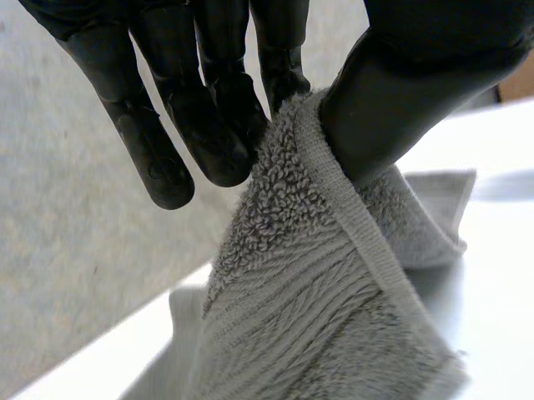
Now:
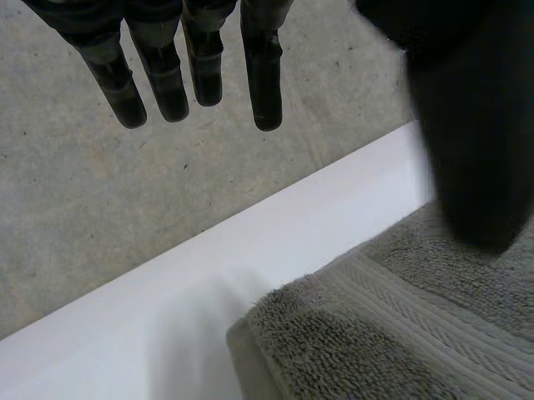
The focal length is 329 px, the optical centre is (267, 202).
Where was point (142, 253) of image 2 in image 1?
[56, 355]
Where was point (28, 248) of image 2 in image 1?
out of view
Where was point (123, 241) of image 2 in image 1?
[37, 347]
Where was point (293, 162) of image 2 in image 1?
[196, 251]
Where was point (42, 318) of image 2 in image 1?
out of view
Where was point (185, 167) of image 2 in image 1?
[95, 271]
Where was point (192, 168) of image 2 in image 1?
[101, 271]
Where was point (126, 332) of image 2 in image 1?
out of view
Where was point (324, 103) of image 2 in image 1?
[220, 197]
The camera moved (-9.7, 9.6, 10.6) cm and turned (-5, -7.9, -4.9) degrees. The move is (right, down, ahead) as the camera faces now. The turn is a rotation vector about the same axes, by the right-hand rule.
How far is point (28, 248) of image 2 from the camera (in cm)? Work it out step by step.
In image 1: out of view, so can't triangulate
Estimated depth ≈ 41.6 cm
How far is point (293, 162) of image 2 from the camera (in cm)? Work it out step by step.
In image 1: (196, 251)
Lens distortion: small
With the camera's turn undone = (196, 251) rotated by (5, 7.9, 4.9) degrees = (240, 217)
Parallax in y = 217 - 162 = 55 px
Pixels from centre = 217 - 202 = 15 px
Depth = (focal length * move down - pixels from centre * move ahead) / parallax = (329 * 9.6 - 15 * 10.6) / 55 = (3158.4 - 159) / 55 = 2999.4 / 55 = 54.5 cm
